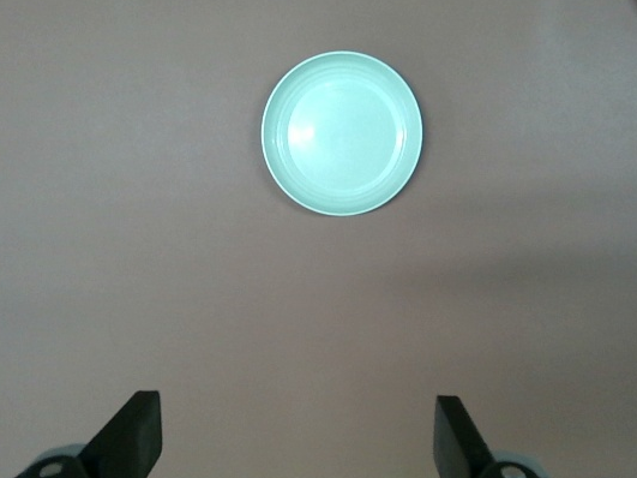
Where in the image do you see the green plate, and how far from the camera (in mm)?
(342, 132), 595 mm

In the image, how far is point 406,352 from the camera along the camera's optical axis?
64.4cm

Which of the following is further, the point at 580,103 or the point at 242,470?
the point at 242,470

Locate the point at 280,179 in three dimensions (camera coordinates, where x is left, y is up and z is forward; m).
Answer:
(0.048, 0.075, 0.592)

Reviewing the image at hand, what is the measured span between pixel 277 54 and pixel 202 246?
26.9 centimetres

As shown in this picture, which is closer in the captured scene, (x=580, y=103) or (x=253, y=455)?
(x=580, y=103)

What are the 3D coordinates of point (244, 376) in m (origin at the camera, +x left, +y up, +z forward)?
(0.105, -0.195, 0.662)

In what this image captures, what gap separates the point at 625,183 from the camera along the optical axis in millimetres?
592

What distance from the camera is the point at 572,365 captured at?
635mm

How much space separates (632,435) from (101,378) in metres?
0.767

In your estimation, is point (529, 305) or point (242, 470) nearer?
point (529, 305)

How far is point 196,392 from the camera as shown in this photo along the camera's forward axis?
669mm

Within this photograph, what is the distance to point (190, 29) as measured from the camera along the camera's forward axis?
0.589 m

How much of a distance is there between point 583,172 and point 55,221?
2.318ft

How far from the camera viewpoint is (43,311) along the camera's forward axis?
66.1 centimetres

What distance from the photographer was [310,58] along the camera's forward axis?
0.562m

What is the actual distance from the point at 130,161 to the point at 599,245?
2.077 feet

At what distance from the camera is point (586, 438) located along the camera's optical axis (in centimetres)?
65.1
